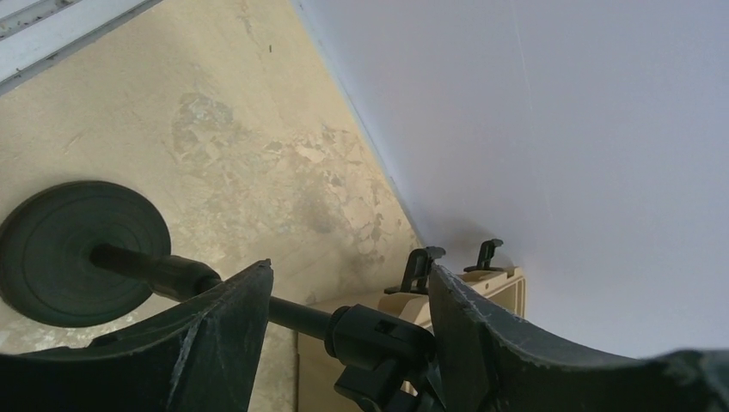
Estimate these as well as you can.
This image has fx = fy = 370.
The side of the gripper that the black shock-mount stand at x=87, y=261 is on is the left.
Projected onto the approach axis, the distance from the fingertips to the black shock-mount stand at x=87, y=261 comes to 70 millimeters.
